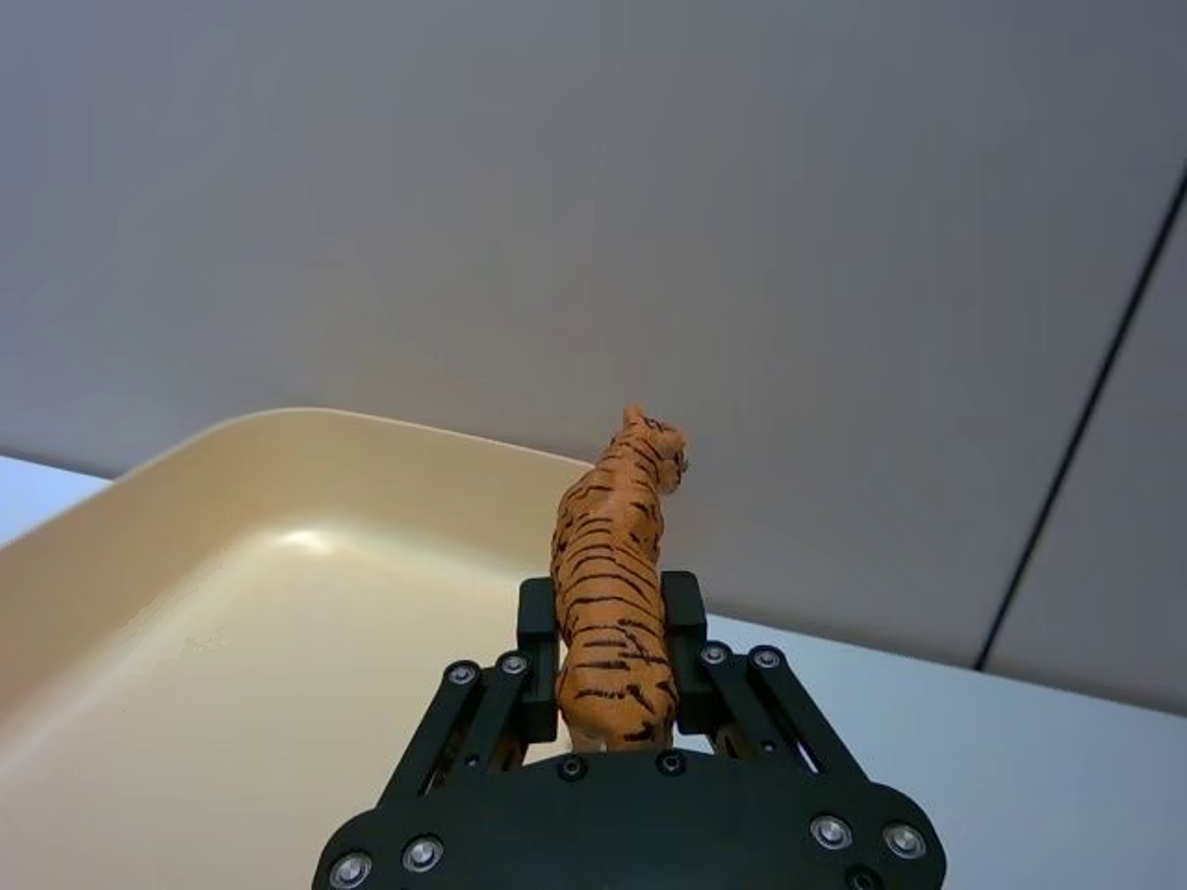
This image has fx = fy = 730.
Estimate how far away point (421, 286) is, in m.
0.351
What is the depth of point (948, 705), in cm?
34.4
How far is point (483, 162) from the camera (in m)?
0.312
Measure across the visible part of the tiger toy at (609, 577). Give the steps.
True size: about 2.3 cm
Edge pixels: (552, 575), (657, 579)
Apparent size = sqrt((657 - 552)^2 + (579 - 575)^2) = 105 px
